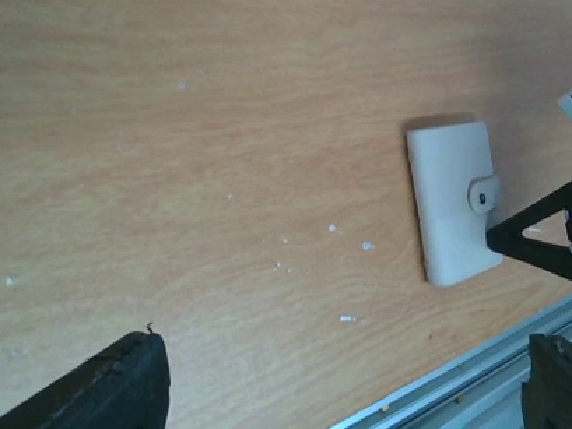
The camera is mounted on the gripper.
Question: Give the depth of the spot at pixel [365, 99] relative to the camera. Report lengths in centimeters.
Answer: 33.8 cm.

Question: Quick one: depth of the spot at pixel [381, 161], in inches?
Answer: 13.6 in.

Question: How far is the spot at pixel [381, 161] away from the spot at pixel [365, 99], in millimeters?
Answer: 40 mm.

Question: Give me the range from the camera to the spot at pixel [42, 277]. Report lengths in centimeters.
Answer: 24.2 cm.

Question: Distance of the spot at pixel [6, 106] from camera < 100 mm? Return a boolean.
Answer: False

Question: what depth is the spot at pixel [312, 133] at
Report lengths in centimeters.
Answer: 31.6 cm.

